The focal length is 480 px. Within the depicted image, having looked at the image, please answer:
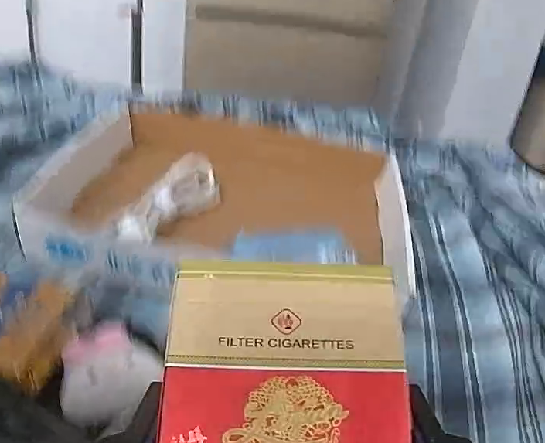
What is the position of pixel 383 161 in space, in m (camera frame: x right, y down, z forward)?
(0.095, -0.052, 0.399)

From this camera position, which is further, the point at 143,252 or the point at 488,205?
the point at 488,205

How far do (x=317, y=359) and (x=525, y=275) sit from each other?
0.887 feet

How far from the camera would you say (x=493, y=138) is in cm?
139.5

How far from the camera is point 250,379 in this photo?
0.099 meters

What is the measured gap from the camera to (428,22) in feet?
5.017

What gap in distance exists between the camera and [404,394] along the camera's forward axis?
0.098 m

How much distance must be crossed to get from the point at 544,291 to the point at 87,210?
1.090 ft

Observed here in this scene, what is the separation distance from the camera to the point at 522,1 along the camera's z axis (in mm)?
1134

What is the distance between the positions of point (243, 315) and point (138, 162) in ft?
1.054

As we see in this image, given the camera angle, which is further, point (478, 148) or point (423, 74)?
point (423, 74)

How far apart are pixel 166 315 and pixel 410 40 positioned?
168.5cm

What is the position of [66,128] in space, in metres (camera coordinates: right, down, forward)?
(-0.199, -0.094, 0.427)

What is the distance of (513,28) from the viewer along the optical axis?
118.5 centimetres

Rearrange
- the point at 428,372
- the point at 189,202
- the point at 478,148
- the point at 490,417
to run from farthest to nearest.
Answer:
the point at 478,148, the point at 189,202, the point at 428,372, the point at 490,417

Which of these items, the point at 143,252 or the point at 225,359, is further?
the point at 143,252

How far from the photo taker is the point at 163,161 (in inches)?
16.07

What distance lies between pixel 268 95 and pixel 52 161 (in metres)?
0.929

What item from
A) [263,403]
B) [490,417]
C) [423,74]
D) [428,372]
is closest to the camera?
[263,403]

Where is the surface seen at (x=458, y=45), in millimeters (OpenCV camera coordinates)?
(551, -540, 1283)

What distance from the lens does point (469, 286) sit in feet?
1.070

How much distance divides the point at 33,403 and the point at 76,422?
31 millimetres

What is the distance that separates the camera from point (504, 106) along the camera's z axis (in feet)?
4.359
